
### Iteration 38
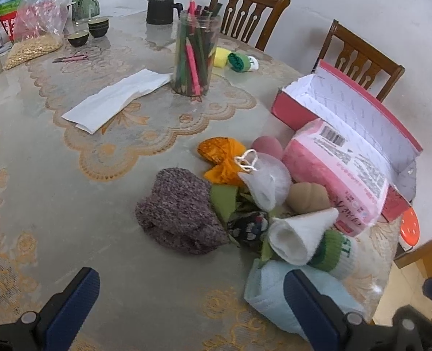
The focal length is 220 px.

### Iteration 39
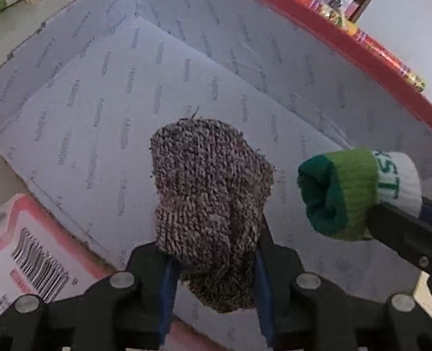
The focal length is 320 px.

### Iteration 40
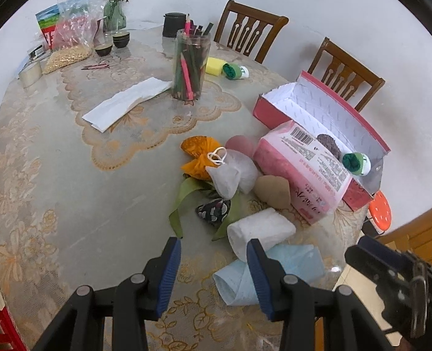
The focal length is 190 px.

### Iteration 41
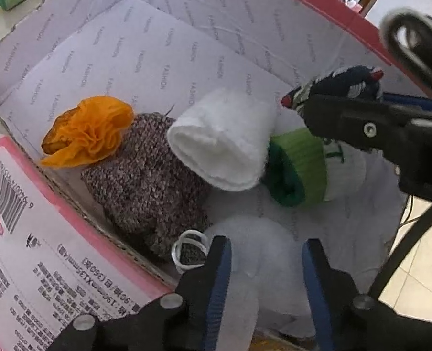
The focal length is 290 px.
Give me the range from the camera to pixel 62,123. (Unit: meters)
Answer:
0.161
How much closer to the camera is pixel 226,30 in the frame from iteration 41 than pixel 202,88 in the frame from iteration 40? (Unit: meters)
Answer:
0.166
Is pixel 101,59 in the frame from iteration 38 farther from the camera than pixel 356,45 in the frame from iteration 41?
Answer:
yes
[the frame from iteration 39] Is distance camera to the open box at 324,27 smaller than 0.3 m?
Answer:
yes
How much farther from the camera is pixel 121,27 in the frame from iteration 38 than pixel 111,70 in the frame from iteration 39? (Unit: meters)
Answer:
0.348
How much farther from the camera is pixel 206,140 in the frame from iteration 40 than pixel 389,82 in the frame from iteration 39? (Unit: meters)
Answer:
0.100
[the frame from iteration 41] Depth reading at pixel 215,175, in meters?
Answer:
0.143
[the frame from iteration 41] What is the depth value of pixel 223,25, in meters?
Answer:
0.213
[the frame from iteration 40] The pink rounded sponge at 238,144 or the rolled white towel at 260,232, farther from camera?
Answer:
pink rounded sponge
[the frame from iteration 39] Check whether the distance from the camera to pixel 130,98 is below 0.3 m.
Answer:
yes
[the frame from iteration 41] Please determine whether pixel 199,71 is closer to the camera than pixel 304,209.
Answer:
no
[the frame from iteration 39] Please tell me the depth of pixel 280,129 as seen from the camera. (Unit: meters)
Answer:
0.229
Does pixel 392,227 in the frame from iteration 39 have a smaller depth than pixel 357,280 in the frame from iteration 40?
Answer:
yes
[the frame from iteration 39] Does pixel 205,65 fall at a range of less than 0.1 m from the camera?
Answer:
no
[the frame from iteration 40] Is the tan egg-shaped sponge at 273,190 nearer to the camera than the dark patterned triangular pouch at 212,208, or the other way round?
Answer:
dark patterned triangular pouch
